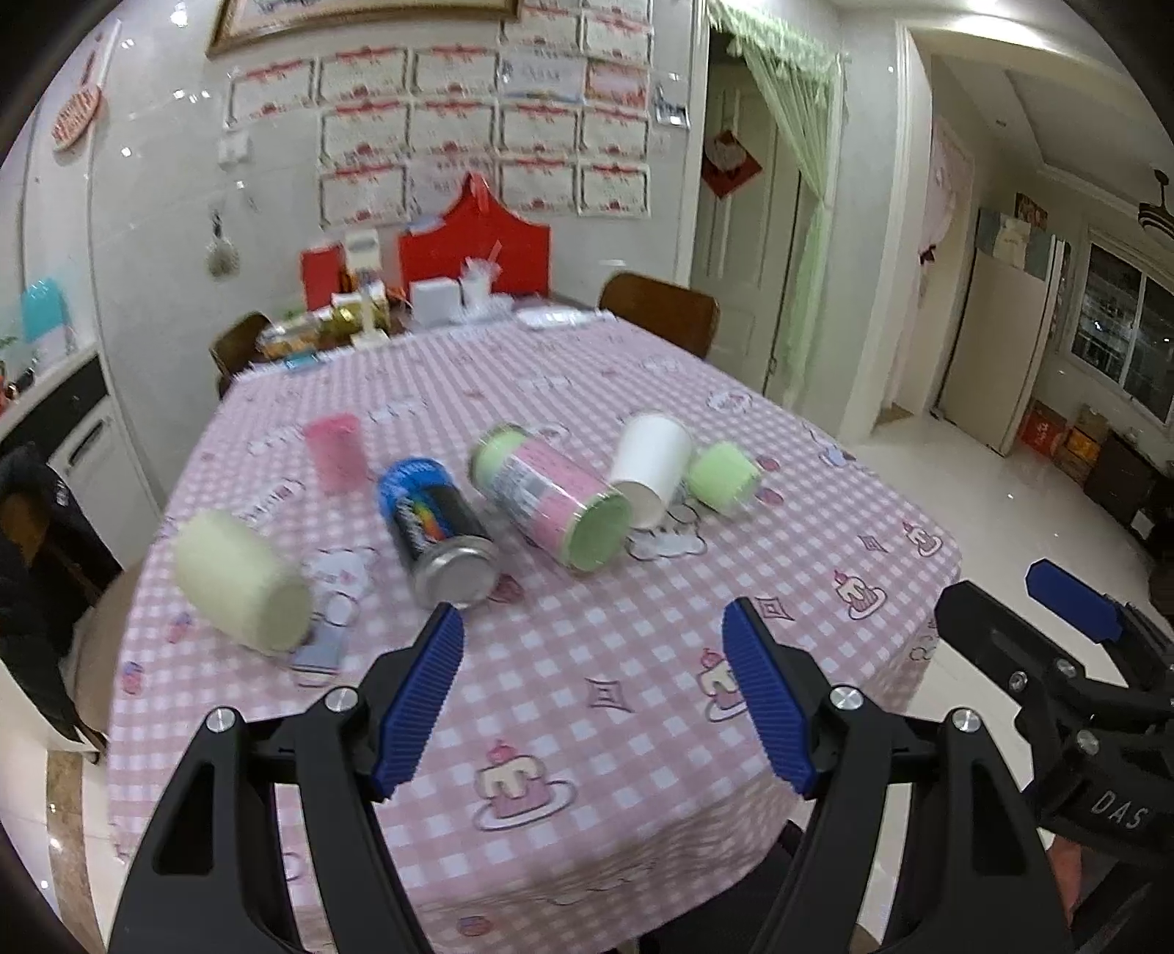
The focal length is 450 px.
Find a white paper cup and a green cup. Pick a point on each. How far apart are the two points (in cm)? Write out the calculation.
White paper cup: at (650, 466), depth: about 36.1 cm
Green cup: at (723, 473), depth: about 37.5 cm
Offset in the image plane: about 6.6 cm
Depth offset = 37.5 - 36.1 = 1.4 cm
Total distance = sqrt(offset in the image plane^2 + depth offset^2) = sqrt(6.6^2 + 1.4^2) = 6.7 cm
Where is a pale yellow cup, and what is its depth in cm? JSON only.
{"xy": [239, 583], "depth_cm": 21.1}
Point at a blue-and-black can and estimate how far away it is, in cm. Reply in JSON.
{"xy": [436, 531], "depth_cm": 26.7}
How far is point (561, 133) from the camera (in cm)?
110.6
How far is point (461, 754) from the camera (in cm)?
21.0
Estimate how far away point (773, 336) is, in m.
2.23
